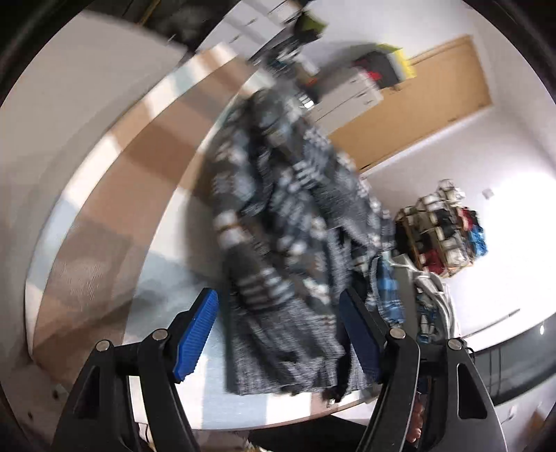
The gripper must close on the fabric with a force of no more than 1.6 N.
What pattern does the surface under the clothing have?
Wide brown and pale stripes
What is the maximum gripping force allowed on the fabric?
1.6 N
Tell me by how much the wooden door at column 427, row 104 is farther from the camera than the shoe rack at column 441, row 236.
around 0.6ft
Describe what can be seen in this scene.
A dark blue and white patterned garment lies spread out on a striped surface, with the black jaws of a gripper in front of it. Behind it are white walls, a light wooden door and a rack holding several items. The whole view is tilted.
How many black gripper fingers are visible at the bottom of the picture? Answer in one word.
Two
